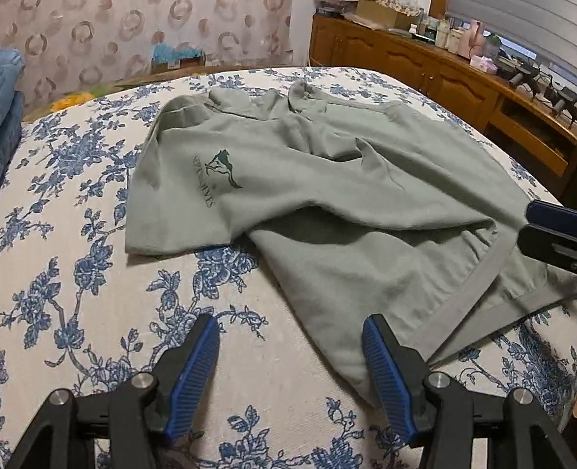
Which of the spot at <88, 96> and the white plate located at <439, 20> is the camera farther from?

This photo doesn't show any white plate.

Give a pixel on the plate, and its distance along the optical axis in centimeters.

This image doesn't seem to have a plate in it.

